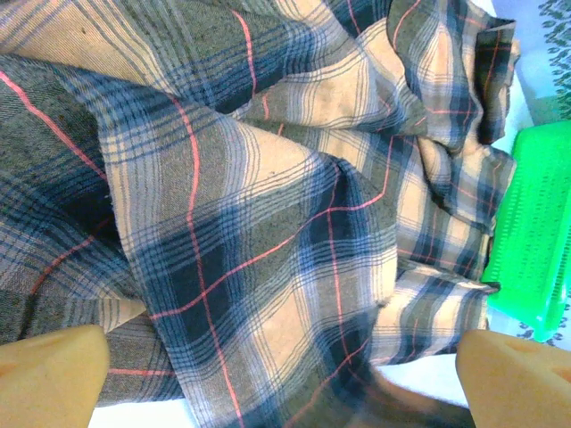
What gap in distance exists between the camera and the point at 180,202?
13.5cm

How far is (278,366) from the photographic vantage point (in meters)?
0.228

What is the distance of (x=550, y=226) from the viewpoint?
513mm

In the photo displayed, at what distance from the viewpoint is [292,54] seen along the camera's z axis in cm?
16.3

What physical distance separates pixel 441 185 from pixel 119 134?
339 millimetres

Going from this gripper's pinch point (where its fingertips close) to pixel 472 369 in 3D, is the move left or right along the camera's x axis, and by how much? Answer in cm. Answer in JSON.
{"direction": "right", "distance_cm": 4.8}

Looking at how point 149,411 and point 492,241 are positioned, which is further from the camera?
point 492,241

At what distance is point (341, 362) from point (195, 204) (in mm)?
206

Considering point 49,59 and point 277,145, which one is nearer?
point 49,59

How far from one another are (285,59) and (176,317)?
130 millimetres

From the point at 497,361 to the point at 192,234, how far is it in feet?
0.372

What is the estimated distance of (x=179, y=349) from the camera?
0.171 metres

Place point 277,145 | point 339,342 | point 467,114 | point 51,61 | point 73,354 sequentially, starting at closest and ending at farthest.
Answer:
point 73,354 → point 51,61 → point 277,145 → point 339,342 → point 467,114

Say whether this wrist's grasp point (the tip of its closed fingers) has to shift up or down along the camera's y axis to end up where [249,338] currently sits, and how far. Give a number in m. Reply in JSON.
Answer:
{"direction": "down", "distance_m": 0.037}

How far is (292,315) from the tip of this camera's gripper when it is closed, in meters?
0.142

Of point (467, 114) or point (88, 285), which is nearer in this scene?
point (88, 285)

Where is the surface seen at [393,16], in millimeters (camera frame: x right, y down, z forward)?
(83, -147, 255)

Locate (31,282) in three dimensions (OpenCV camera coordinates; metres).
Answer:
(-0.082, 0.021, 0.114)

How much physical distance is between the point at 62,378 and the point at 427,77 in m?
0.324

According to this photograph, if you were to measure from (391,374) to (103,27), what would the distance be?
1.372 ft

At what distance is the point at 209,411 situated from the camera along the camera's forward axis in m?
0.195

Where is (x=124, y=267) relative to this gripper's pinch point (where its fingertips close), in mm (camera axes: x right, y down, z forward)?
(-63, -14, 47)

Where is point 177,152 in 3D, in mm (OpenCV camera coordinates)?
(-36, -23, 123)

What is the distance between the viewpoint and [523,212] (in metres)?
0.554

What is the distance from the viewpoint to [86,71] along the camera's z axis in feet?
0.348

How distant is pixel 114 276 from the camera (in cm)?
14.2

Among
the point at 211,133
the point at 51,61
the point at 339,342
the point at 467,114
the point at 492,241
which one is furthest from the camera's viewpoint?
the point at 492,241
